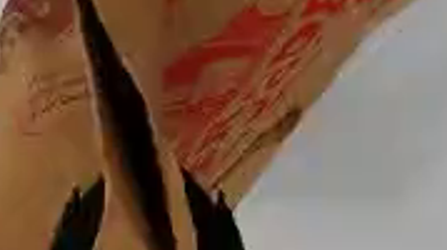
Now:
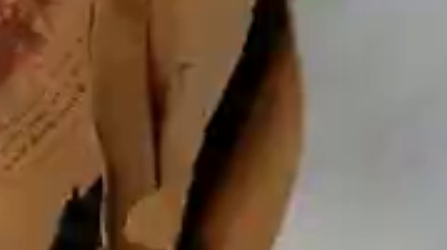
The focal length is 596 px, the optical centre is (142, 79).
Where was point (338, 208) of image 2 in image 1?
out of view
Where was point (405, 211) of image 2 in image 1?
out of view
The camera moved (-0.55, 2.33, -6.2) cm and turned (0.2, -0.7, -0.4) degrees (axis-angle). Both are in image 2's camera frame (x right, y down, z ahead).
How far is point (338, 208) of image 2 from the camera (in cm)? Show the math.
In image 1: out of view, so can't triangulate
Depth by eye ~ 50.1 cm
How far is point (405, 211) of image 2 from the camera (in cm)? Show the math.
In image 1: out of view, so can't triangulate
Depth by eye ~ 49.6 cm
